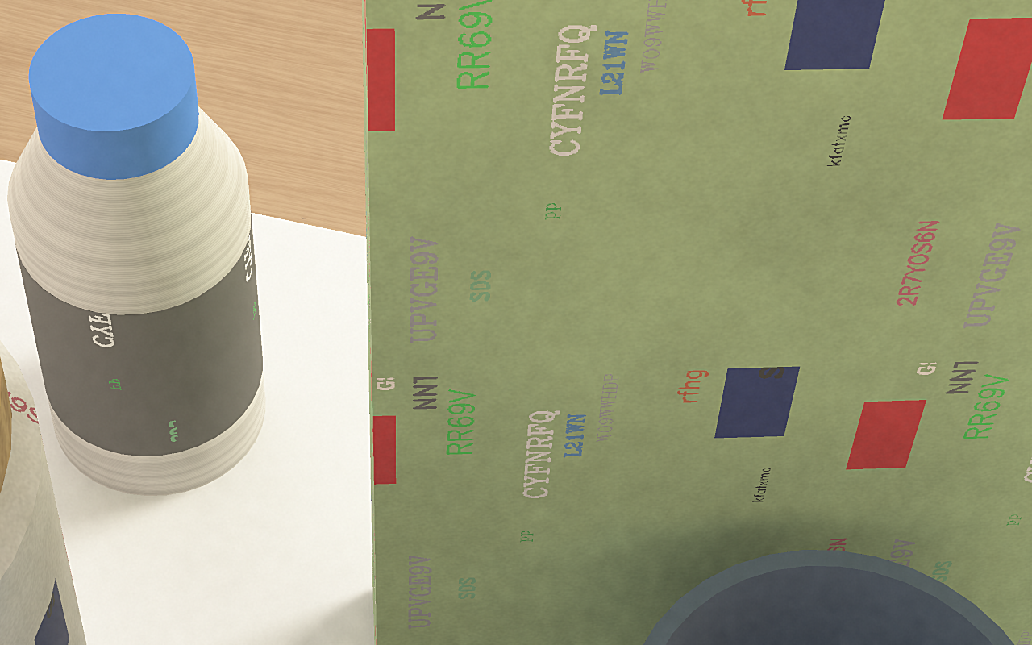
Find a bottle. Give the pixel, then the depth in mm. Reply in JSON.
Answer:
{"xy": [137, 260], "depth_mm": 424}

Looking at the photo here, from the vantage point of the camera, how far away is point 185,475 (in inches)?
18.85

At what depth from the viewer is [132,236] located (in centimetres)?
42.1

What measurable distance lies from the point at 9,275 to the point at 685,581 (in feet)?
0.676

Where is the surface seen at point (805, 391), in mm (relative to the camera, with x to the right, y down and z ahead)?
(44, 10, 340)

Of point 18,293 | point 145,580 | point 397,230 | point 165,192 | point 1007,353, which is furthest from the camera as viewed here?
point 18,293

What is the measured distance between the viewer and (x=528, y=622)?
0.389 meters

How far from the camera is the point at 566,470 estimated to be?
35.3 centimetres

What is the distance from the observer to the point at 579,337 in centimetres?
32.6

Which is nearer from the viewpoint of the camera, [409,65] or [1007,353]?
[409,65]

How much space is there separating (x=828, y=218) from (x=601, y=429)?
0.056 metres

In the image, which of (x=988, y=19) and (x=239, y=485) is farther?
(x=239, y=485)

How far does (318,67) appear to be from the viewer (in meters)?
1.678

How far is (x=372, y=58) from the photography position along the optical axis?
27.9 cm

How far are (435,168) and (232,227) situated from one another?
0.477 ft

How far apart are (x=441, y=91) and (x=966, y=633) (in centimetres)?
13.3

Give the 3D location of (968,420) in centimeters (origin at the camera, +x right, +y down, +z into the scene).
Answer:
(7.0, 1.5, 34.9)

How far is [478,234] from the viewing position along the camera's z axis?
1.005 feet
